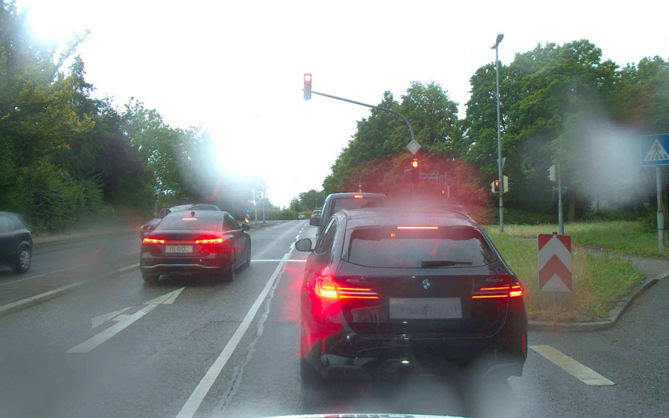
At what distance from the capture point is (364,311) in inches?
163

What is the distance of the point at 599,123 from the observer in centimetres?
1863

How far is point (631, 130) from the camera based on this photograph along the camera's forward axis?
58.5 ft

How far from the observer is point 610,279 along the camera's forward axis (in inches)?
359

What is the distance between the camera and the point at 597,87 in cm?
4608

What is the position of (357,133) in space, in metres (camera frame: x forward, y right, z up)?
(69.91, 2.19, 8.50)

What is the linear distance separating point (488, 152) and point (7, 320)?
4650cm

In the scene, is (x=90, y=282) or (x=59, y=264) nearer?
(x=90, y=282)

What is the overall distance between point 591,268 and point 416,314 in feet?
21.0

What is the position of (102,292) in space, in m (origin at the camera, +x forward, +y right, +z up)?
(10.29, -4.34, -1.51)

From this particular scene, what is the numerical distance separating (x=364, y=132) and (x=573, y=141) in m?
48.7

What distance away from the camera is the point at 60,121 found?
29238mm

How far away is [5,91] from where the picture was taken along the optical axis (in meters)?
26.6

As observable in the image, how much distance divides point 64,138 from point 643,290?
1098 inches

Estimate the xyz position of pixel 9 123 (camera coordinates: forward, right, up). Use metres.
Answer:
(26.83, -15.77, 3.72)

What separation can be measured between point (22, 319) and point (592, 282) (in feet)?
27.4

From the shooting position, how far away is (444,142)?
5718 cm

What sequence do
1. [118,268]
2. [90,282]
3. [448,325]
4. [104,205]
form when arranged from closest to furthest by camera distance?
1. [448,325]
2. [90,282]
3. [118,268]
4. [104,205]

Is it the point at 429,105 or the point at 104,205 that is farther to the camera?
the point at 429,105

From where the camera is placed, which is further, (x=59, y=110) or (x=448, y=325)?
(x=59, y=110)

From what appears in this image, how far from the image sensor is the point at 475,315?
13.6ft

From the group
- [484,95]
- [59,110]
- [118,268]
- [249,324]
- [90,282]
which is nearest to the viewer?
[249,324]

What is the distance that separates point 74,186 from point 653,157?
107ft
